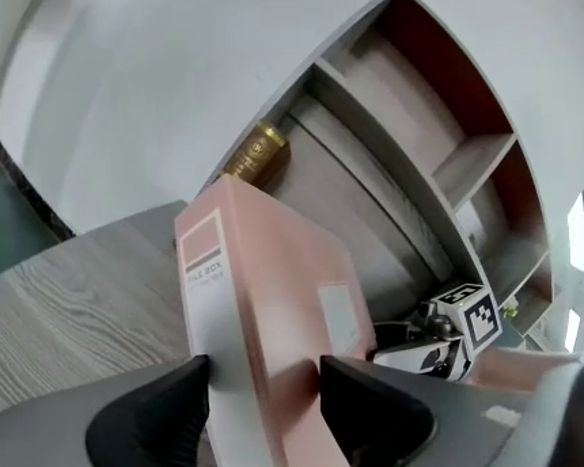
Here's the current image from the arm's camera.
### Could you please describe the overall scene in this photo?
A gripper with dark fingers is positioned around a pink file box with a pale label on its spine, near a grey wood-grain surface. Behind it are open shelves with a brown and gold container, and a device bearing black-and-white square markers sits off to the right. The view is tilted and looks curved by the wide-angle lens.

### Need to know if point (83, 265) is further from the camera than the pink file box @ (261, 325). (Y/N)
Y

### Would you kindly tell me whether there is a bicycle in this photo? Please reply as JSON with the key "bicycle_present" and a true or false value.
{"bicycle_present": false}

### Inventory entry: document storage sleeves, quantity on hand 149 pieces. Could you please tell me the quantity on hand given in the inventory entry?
149 pieces

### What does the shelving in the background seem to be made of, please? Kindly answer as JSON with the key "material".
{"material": "wood or wood-effect board"}

